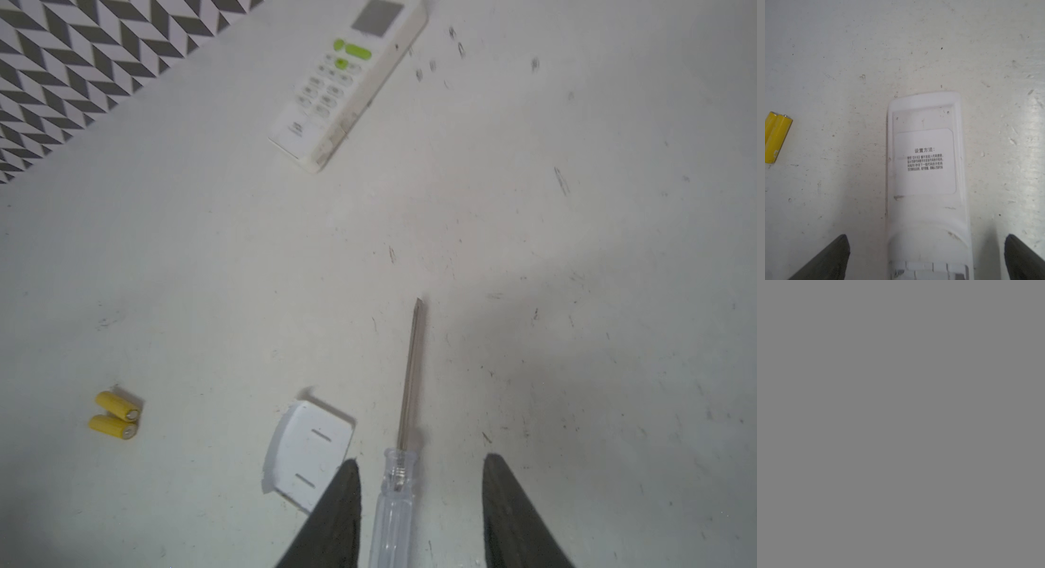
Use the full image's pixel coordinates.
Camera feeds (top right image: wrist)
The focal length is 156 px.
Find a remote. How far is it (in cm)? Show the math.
Position in the image: (926, 213)
Edges: (886, 189), (965, 185)
Size in pixels = √((965 − 886)² + (189 − 185)²) = 79 px
True size ≈ 5.5 cm
Distance from the camera = focal length × true size ÷ size in pixels = 156 × 5.5 ÷ 79 = 10.9 cm
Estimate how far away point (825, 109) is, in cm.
14.7
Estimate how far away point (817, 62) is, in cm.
15.5
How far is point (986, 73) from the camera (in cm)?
12.1
